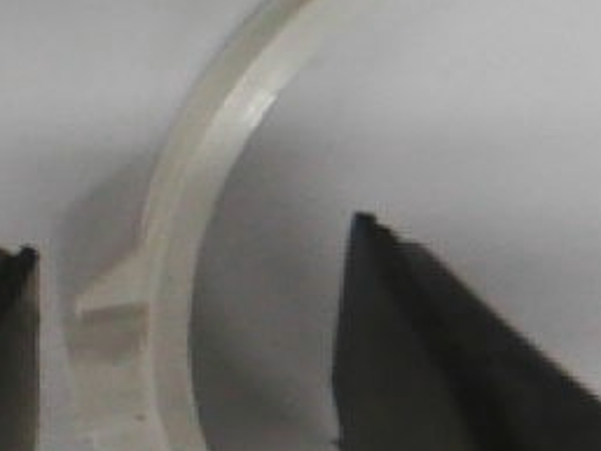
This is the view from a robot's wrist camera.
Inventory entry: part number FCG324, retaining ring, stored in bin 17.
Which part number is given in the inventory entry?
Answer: The part number is FCG324.
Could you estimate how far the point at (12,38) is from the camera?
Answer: 17.0 cm
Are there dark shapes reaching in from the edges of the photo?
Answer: Yes, there are
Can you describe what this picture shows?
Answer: A blurry close-up shows a curved, off-white piece with a small tooth-like projection on a pale surface, with dark gripper parts at the edges.
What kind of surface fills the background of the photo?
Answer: A plain, pale grey surface
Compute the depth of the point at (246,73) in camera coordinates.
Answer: 16.4 cm
